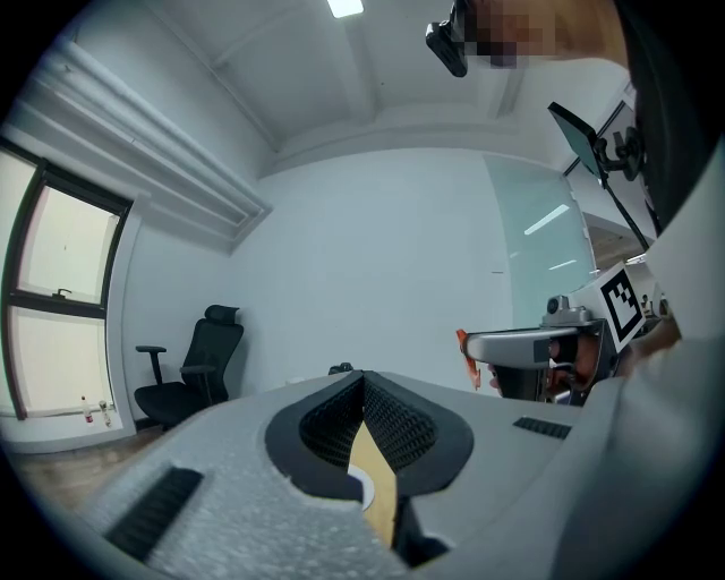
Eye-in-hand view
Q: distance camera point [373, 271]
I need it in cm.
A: About 115.4cm.
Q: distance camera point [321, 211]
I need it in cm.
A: About 133.5cm.
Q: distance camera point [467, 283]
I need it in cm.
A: About 100.2cm.
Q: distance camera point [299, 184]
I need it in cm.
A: About 145.2cm.
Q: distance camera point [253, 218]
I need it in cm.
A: About 153.8cm.
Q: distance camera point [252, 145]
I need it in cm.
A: About 144.1cm.
